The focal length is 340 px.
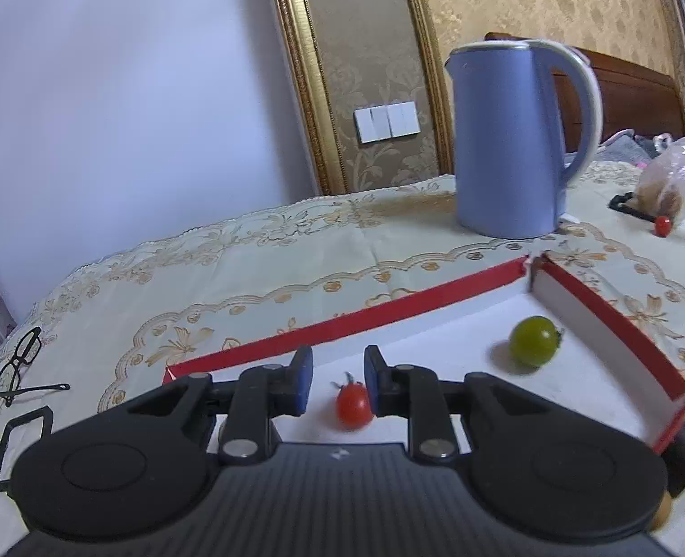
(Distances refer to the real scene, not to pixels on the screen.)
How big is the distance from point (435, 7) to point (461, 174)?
2.524 feet

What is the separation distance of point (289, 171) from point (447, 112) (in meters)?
0.48

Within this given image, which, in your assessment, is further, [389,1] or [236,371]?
[389,1]

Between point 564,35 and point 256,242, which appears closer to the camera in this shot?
point 256,242

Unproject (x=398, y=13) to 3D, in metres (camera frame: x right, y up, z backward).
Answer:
(0.154, 0.708, -0.685)

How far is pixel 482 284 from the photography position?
0.847 feet

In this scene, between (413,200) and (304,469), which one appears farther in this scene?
(413,200)

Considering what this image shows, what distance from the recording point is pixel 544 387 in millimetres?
186

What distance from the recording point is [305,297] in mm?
344

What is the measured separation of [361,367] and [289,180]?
76.7 centimetres

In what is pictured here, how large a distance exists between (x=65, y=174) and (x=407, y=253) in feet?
3.19

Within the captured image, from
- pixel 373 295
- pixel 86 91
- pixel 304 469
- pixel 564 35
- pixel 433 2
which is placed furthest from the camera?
pixel 564 35

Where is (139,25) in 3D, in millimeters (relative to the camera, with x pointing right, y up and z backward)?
(-552, 683, -585)

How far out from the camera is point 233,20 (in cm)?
66.4

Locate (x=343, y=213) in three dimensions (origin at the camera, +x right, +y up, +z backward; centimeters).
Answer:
(0.1, 10.5, -53.6)

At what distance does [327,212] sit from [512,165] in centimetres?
32.0

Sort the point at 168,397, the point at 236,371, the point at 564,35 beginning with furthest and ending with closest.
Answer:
the point at 564,35 > the point at 236,371 > the point at 168,397

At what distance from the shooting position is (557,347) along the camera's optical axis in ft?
0.62

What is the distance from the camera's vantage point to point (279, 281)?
381mm

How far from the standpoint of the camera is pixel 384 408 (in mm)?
99

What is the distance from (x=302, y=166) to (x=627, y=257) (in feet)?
2.67

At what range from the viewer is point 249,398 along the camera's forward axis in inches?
3.21

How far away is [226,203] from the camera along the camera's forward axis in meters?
0.88
